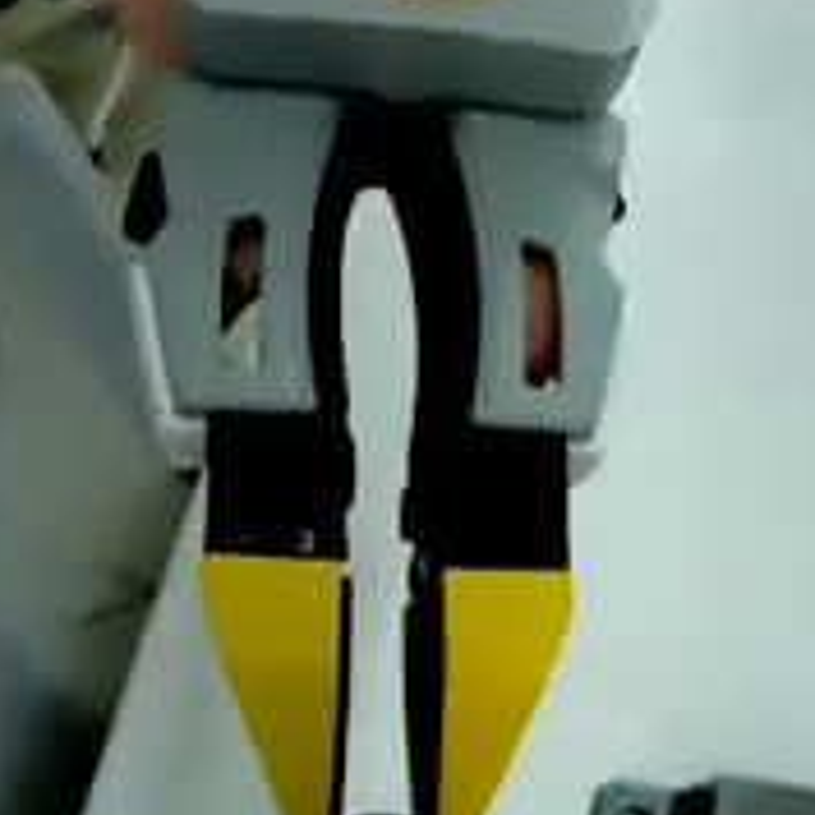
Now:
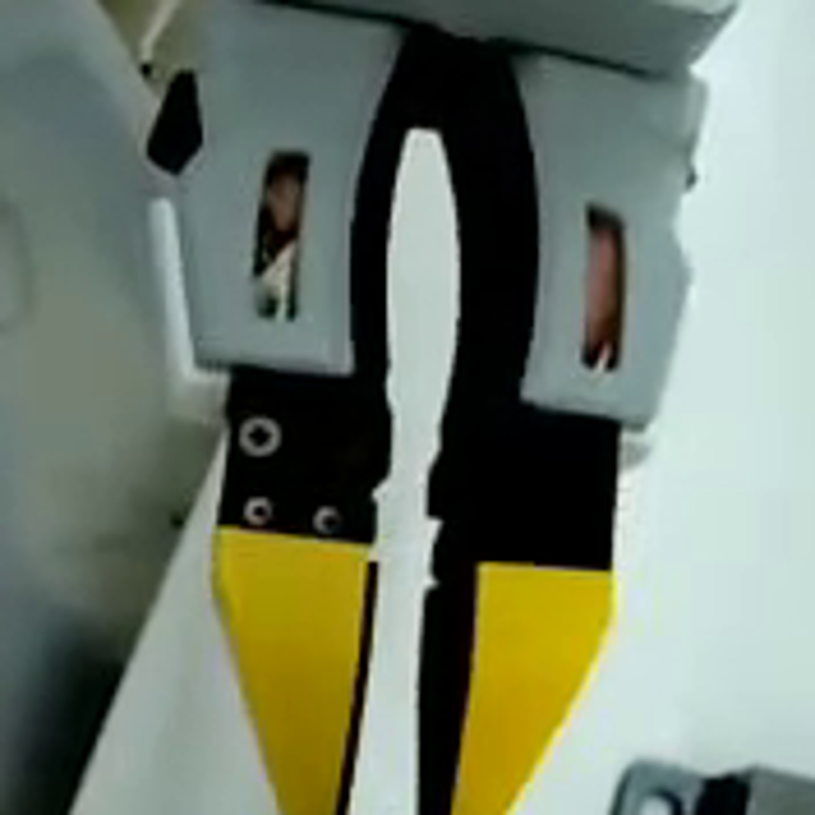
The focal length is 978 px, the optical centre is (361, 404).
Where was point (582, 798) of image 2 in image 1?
[558, 813]
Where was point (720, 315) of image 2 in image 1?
[661, 351]
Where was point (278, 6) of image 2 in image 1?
[228, 87]
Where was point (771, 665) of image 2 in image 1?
[733, 680]
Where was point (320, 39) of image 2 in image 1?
[267, 113]
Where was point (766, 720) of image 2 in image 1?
[731, 726]
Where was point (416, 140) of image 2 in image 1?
[366, 197]
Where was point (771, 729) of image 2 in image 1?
[737, 734]
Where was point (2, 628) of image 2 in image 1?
out of view
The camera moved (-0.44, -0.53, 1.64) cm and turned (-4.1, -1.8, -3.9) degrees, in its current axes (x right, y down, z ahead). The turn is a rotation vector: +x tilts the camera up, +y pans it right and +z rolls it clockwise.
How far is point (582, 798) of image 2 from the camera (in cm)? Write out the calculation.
Same point in image 1: (558, 813)
Lens distortion: too large to triangulate
Depth ≈ 28.9 cm
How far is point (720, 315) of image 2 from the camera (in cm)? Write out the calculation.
Same point in image 1: (661, 351)
Lens distortion: too large to triangulate
Depth ≈ 38.8 cm
